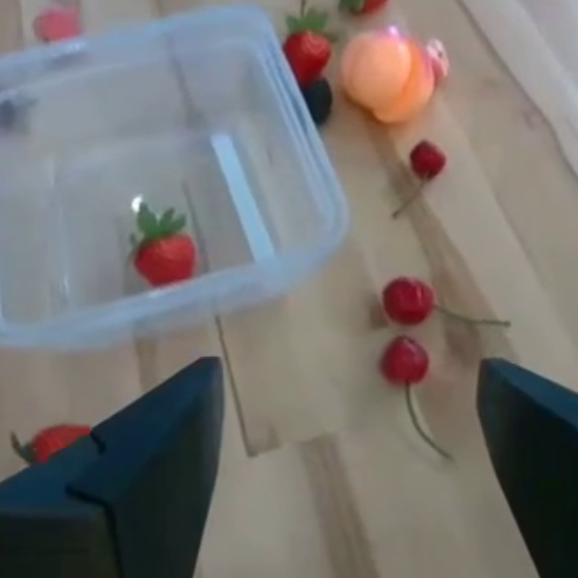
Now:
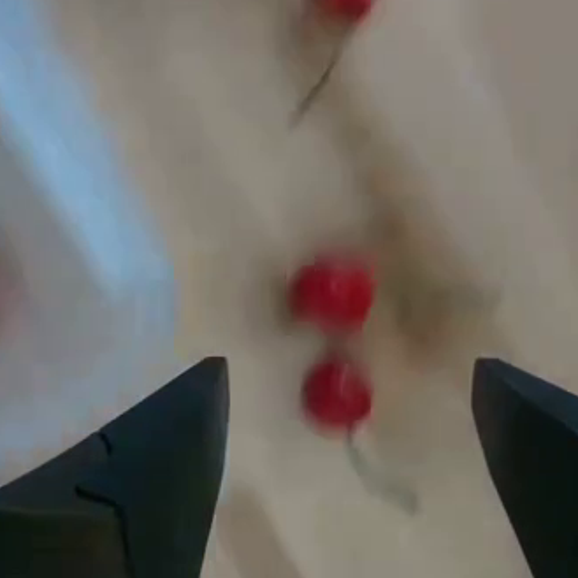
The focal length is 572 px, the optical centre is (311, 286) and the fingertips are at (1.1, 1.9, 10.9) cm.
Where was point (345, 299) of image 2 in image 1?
[413, 301]
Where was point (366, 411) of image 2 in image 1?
[421, 377]
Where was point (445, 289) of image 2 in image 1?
[475, 318]
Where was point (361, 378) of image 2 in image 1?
[421, 350]
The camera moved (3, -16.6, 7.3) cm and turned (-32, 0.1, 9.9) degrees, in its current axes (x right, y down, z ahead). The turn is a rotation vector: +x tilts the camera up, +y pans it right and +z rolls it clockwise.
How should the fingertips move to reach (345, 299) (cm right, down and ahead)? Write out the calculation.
Match in image 1: (413, 301)
Lens distortion: small
Corrected for the turn = (413, 301) rotated by (32, -0.1, -9.9) degrees = (399, -72)
Disparity in y = -72 − 299 = -371 px
Pixels from centre = -72 − 286 = -358 px
Depth = (focal length × move down − pixels from centre × move ahead) ÷ disparity = (572 × (-16.6) − (-358) × 7.3) ÷ (-371) = (-9495.2 − (-2613.4)) ÷ (-371) = -6881.8 ÷ (-371) = 18.5 cm
Right of the camera = (x − centre x) × depth ÷ focal length = (345 − 311) × 18.5 ÷ 572 = 1.1 cm
Down from the camera = (y − centre y) × depth ÷ focal length = (299 − 286) × 18.5 ÷ 572 = 0.4 cm
Offset = (right, down, depth) − fingertips = (1.1, 0.4, 18.5) − (1.1, 1.9, 10.9) = (0.0, -1.5, 7.6) cm
Would the fingertips close on that exact spot? no
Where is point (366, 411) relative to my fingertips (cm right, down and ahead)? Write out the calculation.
Match in image 1: (421, 377)
Lens distortion: small
Corrected for the turn = (421, 377) rotated by (32, -0.1, -9.9) degrees = (414, 22)
Disparity in y = 22 − 411 = -389 px
Pixels from centre = 22 − 286 = -264 px
Depth = (focal length × move down − pixels from centre × move ahead) ÷ disparity = (572 × (-16.6) − (-264) × 7.3) ÷ (-389) = (-9495.2 − (-1927.2)) ÷ (-389) = -7568 ÷ (-389) = 19.5 cm
Right of the camera = (x − centre x) × depth ÷ focal length = (366 − 311) × 19.5 ÷ 572 = 1.9 cm
Down from the camera = (y − centre y) × depth ÷ focal length = (411 − 286) × 19.5 ÷ 572 = 4.3 cm
Offset = (right, down, depth) − fingertips = (1.9, 4.3, 19.5) − (1.1, 1.9, 10.9) = (0.8, 2.4, 8.6) cm
Would the fingertips close on that exact spot? no
